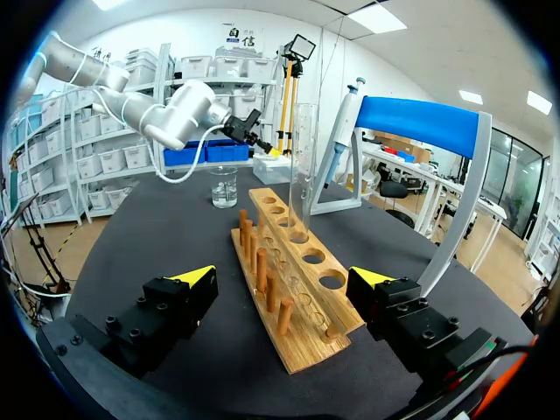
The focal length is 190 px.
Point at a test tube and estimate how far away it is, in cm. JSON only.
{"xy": [304, 146], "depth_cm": 14.4}
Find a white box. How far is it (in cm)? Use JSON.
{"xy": [136, 157], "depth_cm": 135.7}
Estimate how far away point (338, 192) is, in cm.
54.5
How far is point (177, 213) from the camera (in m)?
0.361
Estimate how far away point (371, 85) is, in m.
2.548
